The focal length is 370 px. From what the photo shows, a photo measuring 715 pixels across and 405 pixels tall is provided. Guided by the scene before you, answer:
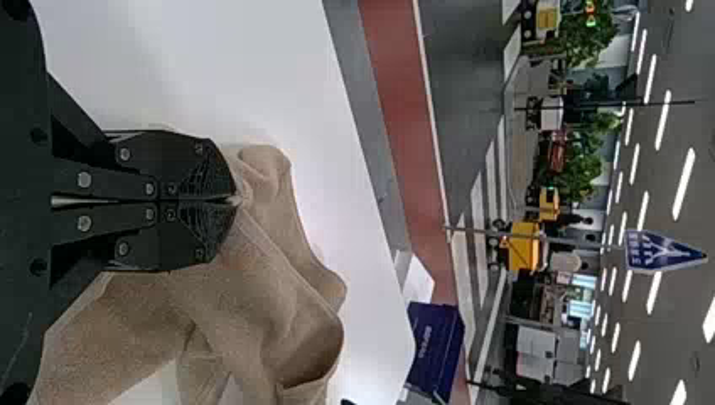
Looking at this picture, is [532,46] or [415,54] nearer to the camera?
[415,54]

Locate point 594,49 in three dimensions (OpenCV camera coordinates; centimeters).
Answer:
(483.6, -308.9, 738.7)

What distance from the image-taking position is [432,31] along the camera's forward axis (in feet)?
10.129

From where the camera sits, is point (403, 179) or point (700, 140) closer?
point (403, 179)

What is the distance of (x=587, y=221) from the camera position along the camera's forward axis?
8.555 metres

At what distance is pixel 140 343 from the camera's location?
0.297 m

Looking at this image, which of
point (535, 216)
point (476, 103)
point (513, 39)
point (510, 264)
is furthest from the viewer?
point (535, 216)

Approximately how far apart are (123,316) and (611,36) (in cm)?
970.4

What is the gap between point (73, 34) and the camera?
0.813 ft

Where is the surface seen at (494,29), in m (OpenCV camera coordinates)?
(1.971, -2.463, 5.212)

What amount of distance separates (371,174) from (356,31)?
838 mm

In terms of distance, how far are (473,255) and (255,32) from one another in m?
4.936

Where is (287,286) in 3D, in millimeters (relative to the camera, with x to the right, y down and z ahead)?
(-73, 89, 381)

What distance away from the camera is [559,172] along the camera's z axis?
28.485ft

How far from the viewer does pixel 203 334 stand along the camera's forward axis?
0.331 meters

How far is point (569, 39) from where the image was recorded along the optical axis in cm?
741.6

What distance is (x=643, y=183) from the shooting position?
23.426 ft

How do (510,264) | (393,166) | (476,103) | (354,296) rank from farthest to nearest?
1. (510,264)
2. (476,103)
3. (393,166)
4. (354,296)

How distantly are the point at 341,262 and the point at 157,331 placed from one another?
298 mm

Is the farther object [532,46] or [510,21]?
[532,46]

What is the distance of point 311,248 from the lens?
0.471 metres

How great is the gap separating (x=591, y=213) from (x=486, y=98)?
5386mm

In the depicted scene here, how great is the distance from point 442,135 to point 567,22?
20.688ft
